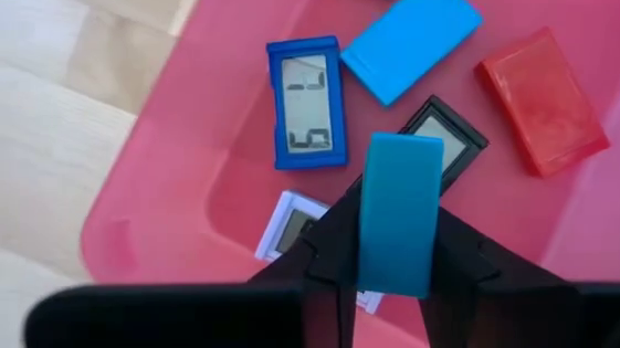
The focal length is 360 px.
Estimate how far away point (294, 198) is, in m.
0.168
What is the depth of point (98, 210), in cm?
19.2
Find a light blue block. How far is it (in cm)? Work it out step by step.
Location: (411, 34)
Opposite edges: (388, 11), (435, 64)
Size in the image = √((435 − 388)² + (64 − 11)²) = 71 px
True size ≈ 3.4 cm
Depth = focal length × true size / size in the image = 360 × 3.4 / 71 = 17.2 cm
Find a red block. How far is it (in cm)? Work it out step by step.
Location: (542, 99)
Opposite edges: (511, 45), (573, 162)
Size in the image = √((573 − 511)² + (162 − 45)²) = 132 px
True size ≈ 6.0 cm
Depth = focal length × true size / size in the image = 360 × 6.0 / 132 = 16.4 cm
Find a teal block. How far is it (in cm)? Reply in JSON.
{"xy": [398, 210], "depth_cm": 7.7}
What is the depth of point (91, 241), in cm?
19.1
